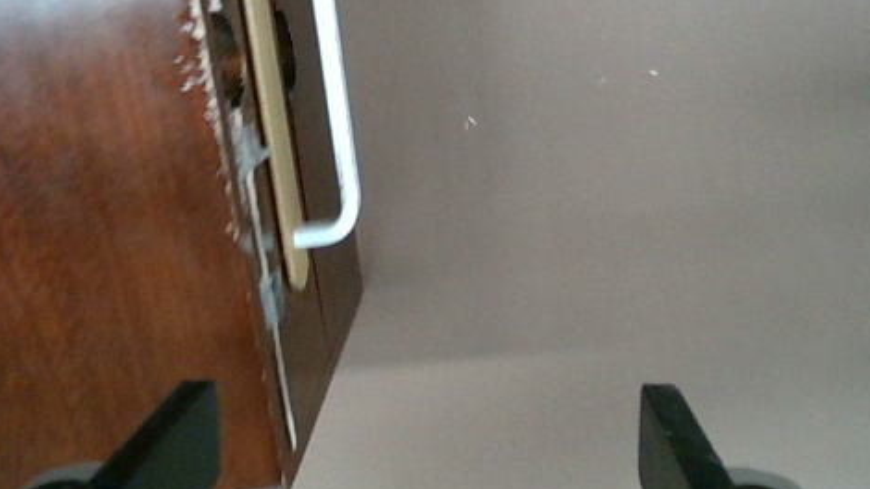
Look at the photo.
Prompt: what correction lines the end effector up with the handle seen at <330, 54>? horizontal and vertical
Response: left: 5.1 centimeters, up: 9.1 centimeters

Prompt: Would the handle seen at <330, 54> remain out ahead of the end effector after it moves 7.3 centimeters forward?
Response: yes

